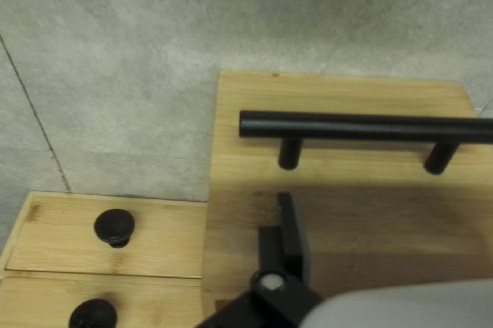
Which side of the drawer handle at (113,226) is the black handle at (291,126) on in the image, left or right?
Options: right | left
right
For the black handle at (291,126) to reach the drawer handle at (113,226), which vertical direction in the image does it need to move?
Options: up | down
down
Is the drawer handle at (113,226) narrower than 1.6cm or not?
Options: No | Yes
No
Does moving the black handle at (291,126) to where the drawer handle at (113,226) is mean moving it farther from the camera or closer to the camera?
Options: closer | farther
farther
